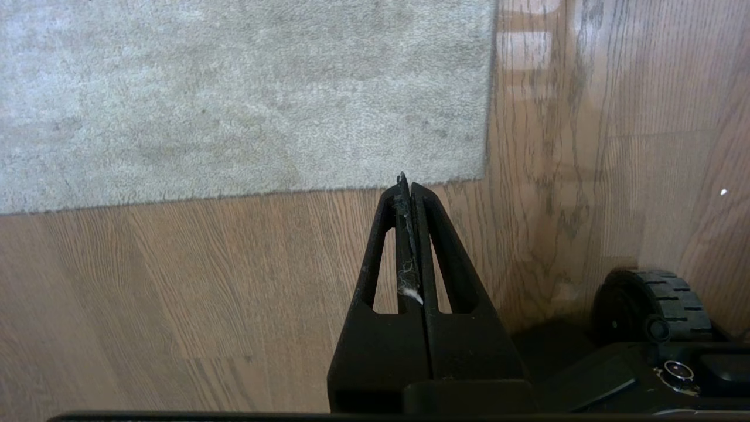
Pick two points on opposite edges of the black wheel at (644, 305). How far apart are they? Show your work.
Physical size ≈ 13.5 cm
Edges: (593, 306), (702, 304)
Size in the image = √((702 − 593)² + (306 − 304)²) = 109 px
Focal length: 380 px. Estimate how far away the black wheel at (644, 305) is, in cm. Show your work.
Depth = focal length × physical size / size in the image = 380 × 13.5 / 109 = 47.1 cm
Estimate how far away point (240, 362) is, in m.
0.628
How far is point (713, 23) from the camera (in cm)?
41.3
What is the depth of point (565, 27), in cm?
41.7
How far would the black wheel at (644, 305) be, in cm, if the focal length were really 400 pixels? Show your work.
Depth = focal length × physical size / size in the image = 400 × 13.5 / 109 = 49.5 cm
